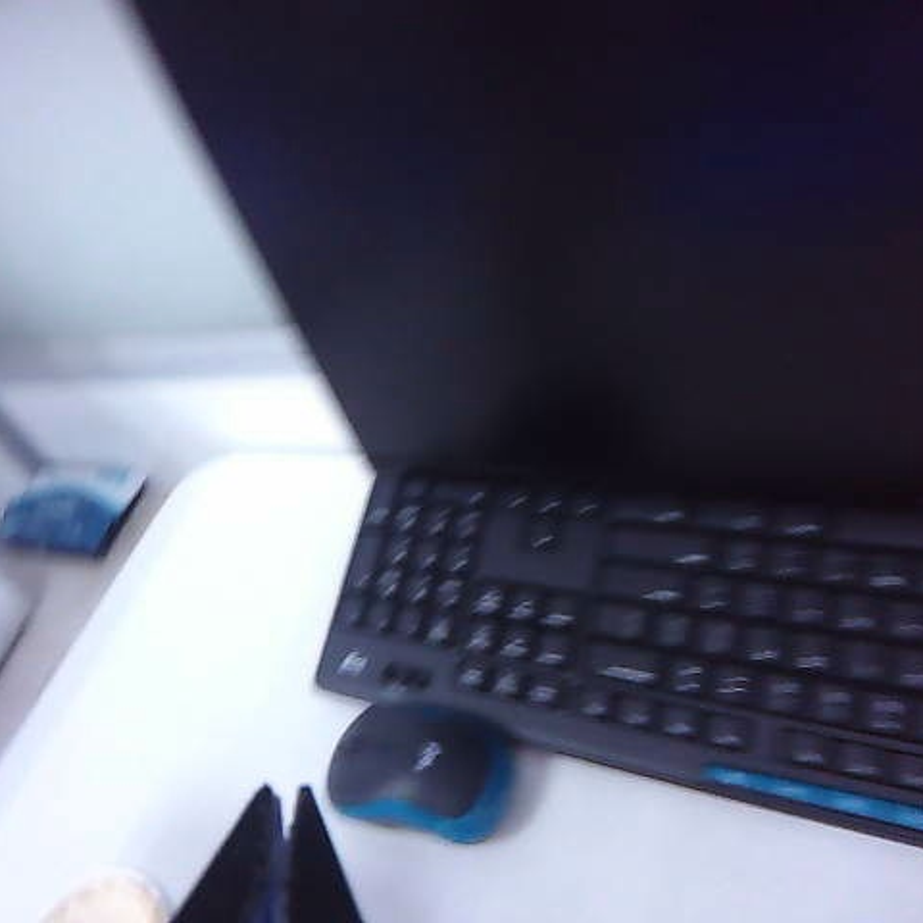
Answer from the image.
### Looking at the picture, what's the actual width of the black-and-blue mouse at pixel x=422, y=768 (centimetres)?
5.6

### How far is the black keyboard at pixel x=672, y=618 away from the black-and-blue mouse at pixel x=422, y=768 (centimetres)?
13.4

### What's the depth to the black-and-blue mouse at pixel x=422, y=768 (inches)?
16.0

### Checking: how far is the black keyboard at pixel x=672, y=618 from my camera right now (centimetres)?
40.1

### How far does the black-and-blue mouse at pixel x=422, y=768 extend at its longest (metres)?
0.090

